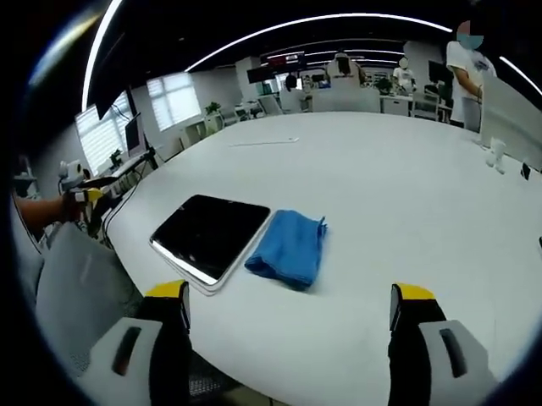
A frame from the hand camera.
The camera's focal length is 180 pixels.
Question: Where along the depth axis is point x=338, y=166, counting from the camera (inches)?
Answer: 15.0 in

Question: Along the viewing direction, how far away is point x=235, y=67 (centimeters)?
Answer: 493.1 cm

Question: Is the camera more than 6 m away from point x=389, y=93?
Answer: no

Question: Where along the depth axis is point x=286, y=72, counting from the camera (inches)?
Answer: 95.1 in

